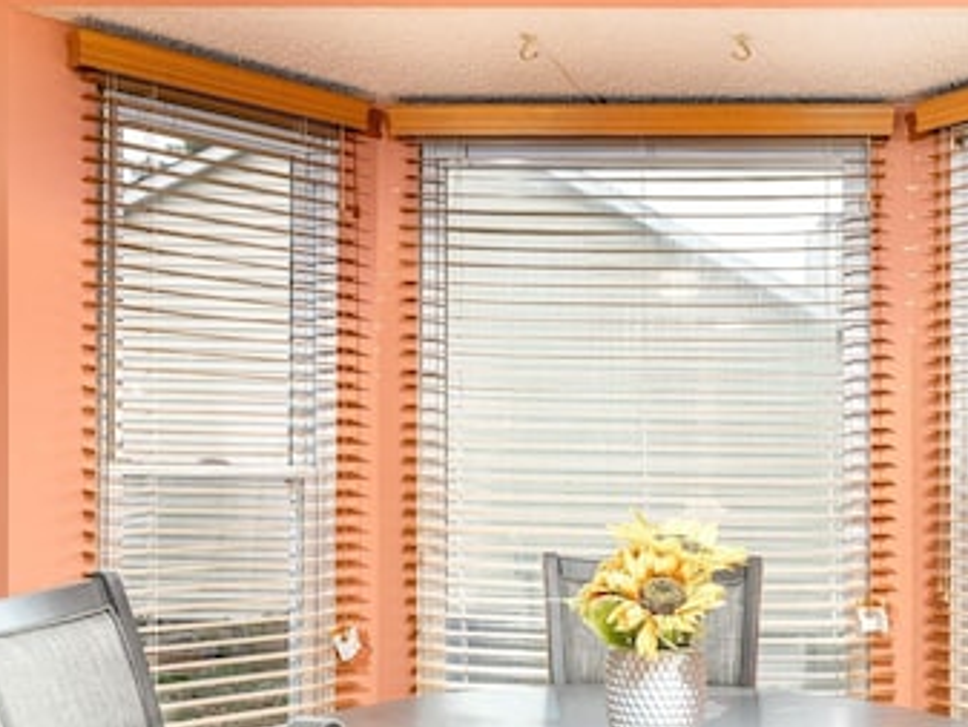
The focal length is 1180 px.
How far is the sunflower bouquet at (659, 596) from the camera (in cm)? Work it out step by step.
Opposite edges: (693, 520), (615, 651)
Real span ~ 21.8 cm
Span in pixels = sqrt((693 - 615)**2 + (651 - 520)**2) = 152 px
Distance from the camera = focal length * real span / span in pixels = 1180 * 21.8 / 152 = 169.2 cm
